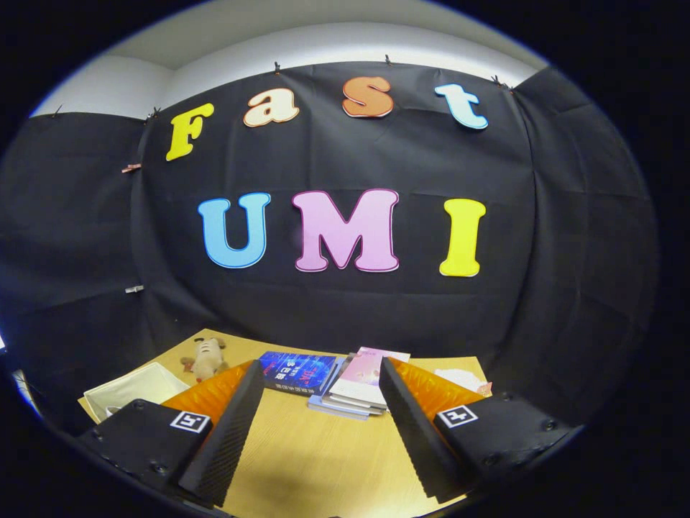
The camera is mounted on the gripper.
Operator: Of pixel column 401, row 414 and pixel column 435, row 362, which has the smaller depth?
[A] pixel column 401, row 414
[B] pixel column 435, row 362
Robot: [A] pixel column 401, row 414
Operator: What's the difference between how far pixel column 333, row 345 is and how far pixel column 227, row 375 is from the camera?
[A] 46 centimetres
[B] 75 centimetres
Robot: [B] 75 centimetres
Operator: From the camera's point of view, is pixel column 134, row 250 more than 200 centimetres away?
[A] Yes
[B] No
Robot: [B] No
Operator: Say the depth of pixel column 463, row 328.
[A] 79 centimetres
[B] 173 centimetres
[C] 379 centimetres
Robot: [A] 79 centimetres
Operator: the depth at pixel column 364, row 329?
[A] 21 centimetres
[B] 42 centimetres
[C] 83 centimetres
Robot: [C] 83 centimetres
